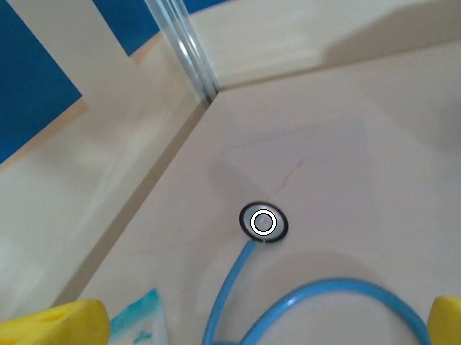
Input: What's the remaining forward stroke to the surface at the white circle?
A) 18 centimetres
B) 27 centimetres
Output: A
